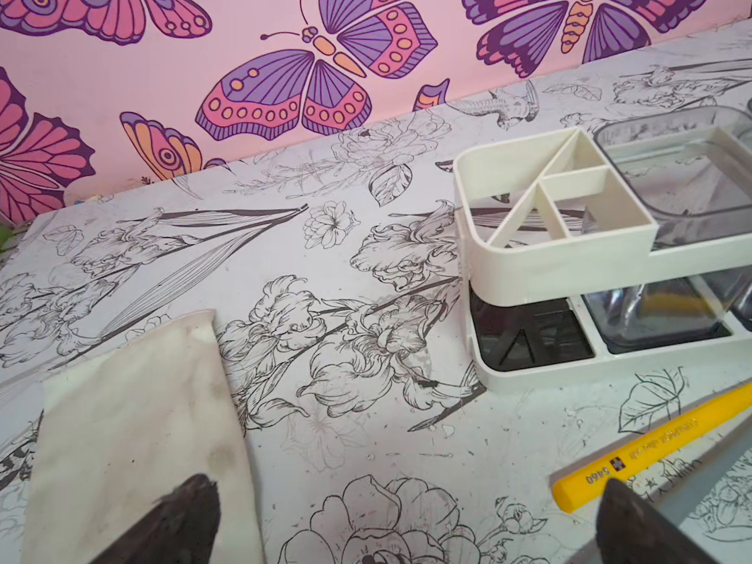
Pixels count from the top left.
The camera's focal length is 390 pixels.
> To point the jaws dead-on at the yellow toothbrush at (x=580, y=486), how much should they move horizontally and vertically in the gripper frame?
Right 0.087 m, then down 0.085 m.
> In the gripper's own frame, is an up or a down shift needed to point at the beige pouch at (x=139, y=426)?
Down.
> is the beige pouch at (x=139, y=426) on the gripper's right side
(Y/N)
N.
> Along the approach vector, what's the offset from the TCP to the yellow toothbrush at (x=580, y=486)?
Roughly 0.066 m.
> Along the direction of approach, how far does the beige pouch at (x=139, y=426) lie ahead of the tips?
Roughly 0.122 m.
